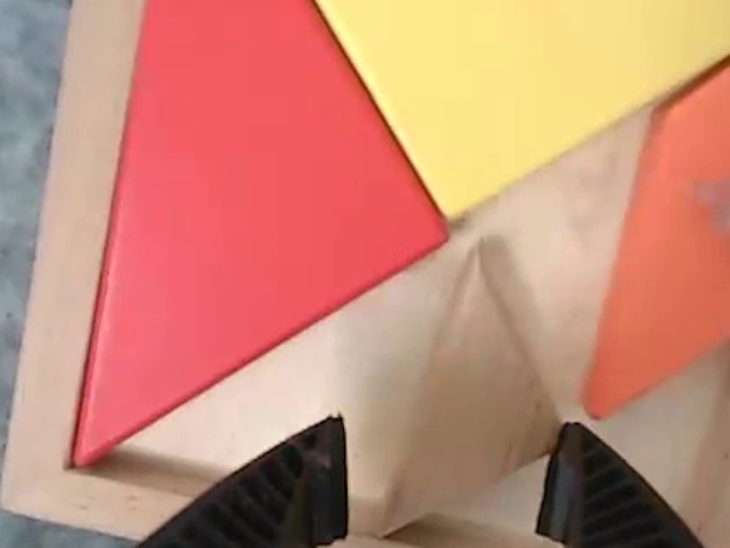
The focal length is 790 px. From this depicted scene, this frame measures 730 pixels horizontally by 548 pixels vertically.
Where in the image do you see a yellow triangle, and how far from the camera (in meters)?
(529, 26), 0.114 meters

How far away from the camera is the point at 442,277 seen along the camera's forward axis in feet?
0.419

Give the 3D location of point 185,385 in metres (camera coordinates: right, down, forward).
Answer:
(-0.028, 0.017, 0.123)

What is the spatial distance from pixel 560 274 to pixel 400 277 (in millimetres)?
26

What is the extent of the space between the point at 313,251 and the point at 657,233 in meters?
0.053

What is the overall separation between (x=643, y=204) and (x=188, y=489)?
0.086 meters

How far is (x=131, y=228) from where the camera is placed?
0.393 ft

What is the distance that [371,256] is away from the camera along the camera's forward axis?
0.119m

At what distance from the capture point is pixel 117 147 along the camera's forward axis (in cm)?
11.8

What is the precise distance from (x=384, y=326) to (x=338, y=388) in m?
0.013

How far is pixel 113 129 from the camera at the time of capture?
0.118 meters

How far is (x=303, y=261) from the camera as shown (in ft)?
0.392

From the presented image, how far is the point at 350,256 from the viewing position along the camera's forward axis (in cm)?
11.9

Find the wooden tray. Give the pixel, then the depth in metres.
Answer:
(49, 338), 0.123 metres

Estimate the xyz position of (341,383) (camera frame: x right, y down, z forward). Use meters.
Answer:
(-0.004, 0.018, 0.131)

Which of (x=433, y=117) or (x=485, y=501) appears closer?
(x=433, y=117)

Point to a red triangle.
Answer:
[251, 199]

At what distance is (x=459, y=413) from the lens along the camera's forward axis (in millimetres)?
124
